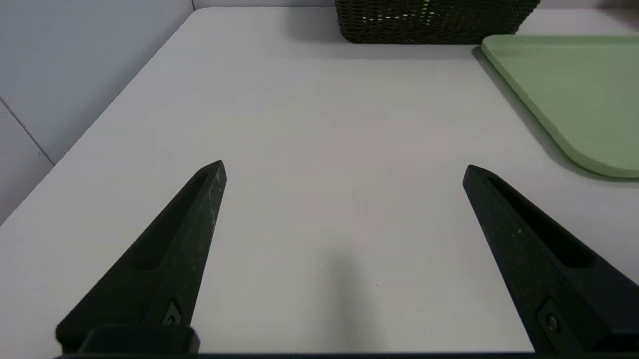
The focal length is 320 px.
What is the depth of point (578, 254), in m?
0.079
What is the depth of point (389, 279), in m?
0.190
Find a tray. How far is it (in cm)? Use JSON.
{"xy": [584, 90], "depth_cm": 34.4}
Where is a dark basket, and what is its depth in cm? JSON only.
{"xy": [434, 22], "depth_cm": 40.8}
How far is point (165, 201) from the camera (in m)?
0.236
